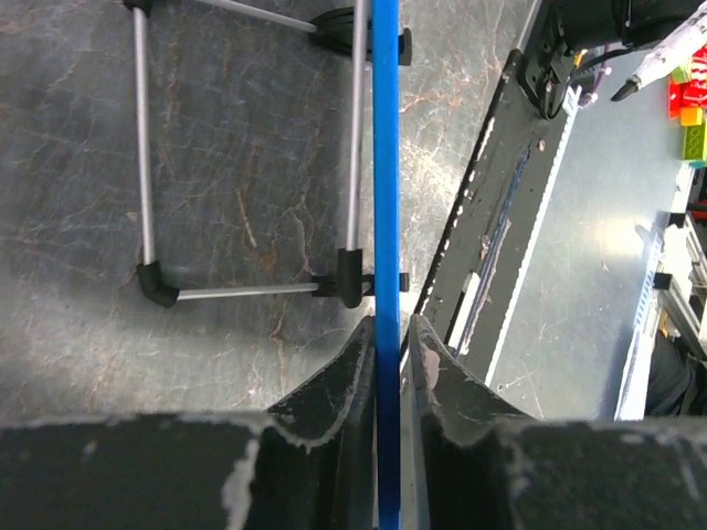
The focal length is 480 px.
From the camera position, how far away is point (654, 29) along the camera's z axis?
384 millimetres

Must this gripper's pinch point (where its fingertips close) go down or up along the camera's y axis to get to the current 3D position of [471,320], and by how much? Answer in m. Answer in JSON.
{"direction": "down", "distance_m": 0.031}

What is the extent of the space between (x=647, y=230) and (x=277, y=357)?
0.651 meters

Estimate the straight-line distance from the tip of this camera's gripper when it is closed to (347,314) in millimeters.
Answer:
184

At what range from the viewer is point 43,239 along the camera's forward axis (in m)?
0.220

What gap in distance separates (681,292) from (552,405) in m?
0.413

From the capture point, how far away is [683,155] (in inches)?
30.88

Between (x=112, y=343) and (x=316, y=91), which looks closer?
(x=112, y=343)

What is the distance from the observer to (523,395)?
1.616ft

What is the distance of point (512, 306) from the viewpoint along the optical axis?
0.463 m

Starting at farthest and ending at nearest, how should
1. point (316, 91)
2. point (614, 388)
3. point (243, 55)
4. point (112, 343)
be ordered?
point (614, 388) → point (316, 91) → point (243, 55) → point (112, 343)

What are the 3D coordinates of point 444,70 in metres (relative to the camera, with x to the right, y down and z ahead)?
(0.073, -0.155, 0.372)

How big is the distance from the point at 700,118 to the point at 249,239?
0.829 m

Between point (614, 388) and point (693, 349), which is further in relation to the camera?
point (693, 349)

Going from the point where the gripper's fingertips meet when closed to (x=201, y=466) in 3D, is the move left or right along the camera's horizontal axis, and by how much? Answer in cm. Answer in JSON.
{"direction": "left", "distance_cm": 2.3}

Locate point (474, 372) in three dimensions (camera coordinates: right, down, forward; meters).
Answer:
(0.111, 0.099, 0.429)

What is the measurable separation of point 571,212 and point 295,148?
37.0cm

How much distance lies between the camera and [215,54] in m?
0.259

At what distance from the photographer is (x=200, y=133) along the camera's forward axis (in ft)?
0.845

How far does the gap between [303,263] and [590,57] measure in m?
0.441

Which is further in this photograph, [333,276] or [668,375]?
[668,375]

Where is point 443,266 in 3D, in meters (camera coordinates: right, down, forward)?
(0.076, 0.001, 0.393)

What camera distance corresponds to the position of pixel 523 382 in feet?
1.609

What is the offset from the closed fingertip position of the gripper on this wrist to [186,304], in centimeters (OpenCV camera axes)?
(-10.0, 0.2, 11.3)

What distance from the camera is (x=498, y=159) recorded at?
431 millimetres

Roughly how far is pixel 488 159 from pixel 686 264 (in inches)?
23.43

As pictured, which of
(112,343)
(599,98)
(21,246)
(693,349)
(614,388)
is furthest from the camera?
(693,349)
